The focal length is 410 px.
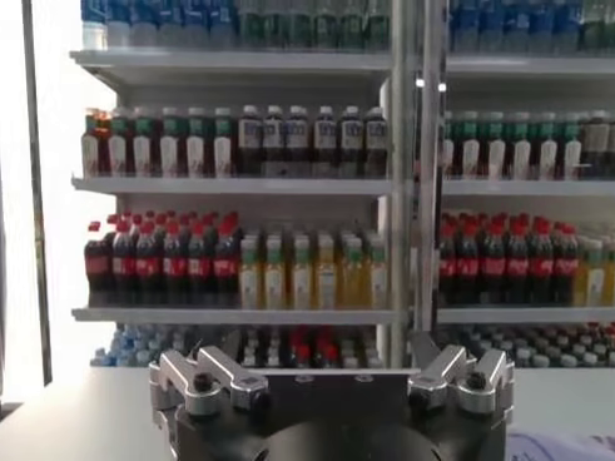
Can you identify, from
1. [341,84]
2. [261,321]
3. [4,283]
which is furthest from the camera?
[4,283]

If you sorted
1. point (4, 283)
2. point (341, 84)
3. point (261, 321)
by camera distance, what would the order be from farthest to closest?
point (4, 283) > point (341, 84) > point (261, 321)

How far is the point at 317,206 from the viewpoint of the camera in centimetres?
147.4

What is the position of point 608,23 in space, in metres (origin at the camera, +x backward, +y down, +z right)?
(-1.194, -0.590, 0.857)

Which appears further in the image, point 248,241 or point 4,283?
point 4,283

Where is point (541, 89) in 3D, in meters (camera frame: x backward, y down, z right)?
(-1.381, -0.466, 0.776)

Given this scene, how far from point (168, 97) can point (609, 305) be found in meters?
1.539

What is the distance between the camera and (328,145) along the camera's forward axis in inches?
45.64

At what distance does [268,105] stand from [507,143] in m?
0.775

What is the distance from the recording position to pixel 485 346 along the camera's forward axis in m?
1.230

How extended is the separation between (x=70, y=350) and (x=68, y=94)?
1100 mm

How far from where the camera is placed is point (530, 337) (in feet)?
4.403

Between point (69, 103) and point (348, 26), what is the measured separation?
1227mm

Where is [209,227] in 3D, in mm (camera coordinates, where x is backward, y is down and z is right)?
(-1175, -9, -279)

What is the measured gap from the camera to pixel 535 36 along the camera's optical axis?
119.6 cm

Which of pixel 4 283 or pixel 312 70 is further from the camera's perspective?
pixel 4 283

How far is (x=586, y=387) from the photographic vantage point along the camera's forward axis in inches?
22.56

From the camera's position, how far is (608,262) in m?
1.182

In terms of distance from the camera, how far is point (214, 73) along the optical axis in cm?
124.3

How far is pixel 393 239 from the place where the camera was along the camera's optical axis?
115.6 cm

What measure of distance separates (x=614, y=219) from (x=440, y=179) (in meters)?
0.963

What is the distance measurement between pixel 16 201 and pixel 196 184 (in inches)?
45.74

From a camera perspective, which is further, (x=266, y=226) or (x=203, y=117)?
(x=266, y=226)
